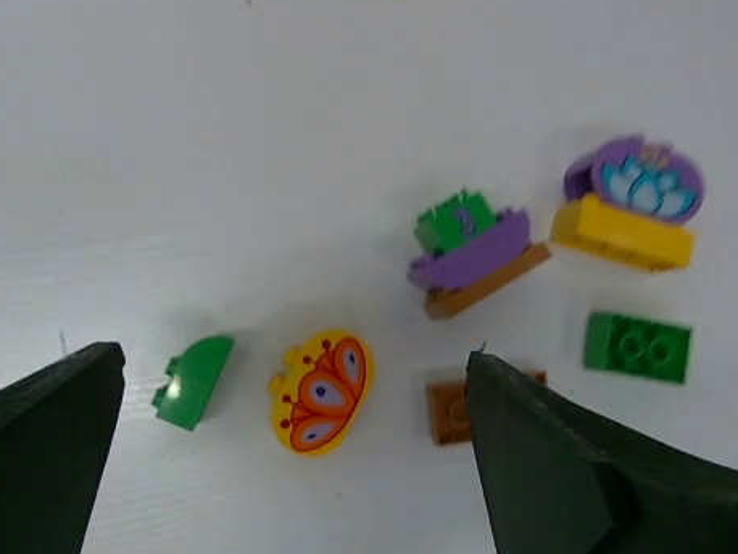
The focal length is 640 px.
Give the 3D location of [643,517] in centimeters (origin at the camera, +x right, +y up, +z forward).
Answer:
(3.0, -2.6, 7.0)

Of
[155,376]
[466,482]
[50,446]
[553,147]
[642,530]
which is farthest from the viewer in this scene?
[553,147]

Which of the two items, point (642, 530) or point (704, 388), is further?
point (704, 388)

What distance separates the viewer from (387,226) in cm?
34.7

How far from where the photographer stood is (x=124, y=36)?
1.087 feet

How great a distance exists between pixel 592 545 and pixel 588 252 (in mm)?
301

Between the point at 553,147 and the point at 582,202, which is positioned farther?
the point at 553,147

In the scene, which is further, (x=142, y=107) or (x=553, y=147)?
(x=553, y=147)

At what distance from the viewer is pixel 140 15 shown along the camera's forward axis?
33.4 cm

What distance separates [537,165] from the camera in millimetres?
366

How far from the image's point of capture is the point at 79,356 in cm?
13.1

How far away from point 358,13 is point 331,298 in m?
0.160

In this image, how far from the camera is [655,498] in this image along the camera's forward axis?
69mm

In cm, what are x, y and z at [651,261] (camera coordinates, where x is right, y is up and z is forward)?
(15.0, 0.8, 35.1)

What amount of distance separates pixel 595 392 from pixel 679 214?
104 mm

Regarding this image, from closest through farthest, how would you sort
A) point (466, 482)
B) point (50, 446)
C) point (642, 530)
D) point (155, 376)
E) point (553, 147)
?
point (642, 530)
point (50, 446)
point (155, 376)
point (466, 482)
point (553, 147)

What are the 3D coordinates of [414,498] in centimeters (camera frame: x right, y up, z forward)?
(2.4, -11.8, 33.7)

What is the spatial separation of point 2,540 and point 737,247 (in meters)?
0.402

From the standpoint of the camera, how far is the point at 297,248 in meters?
0.337

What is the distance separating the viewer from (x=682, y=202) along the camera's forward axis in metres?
0.345

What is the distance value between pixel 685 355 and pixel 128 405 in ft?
0.964

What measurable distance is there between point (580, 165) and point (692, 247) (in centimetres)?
7.1

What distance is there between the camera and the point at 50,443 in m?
0.106
